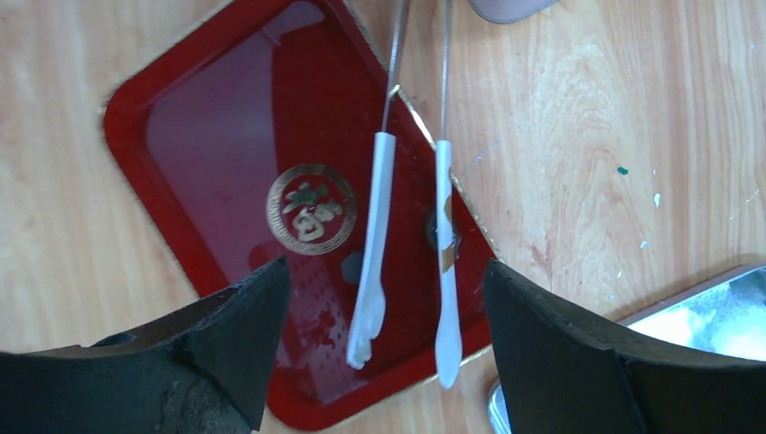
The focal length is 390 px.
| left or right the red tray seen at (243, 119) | left |
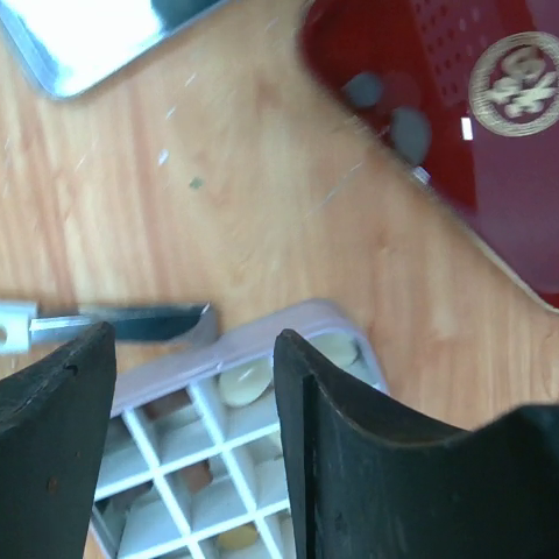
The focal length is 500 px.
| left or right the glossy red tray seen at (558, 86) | right |
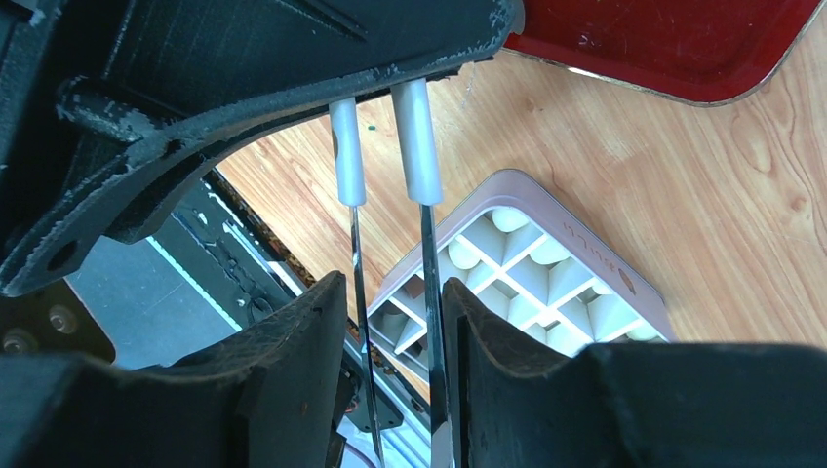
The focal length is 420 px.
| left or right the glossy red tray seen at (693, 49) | right |
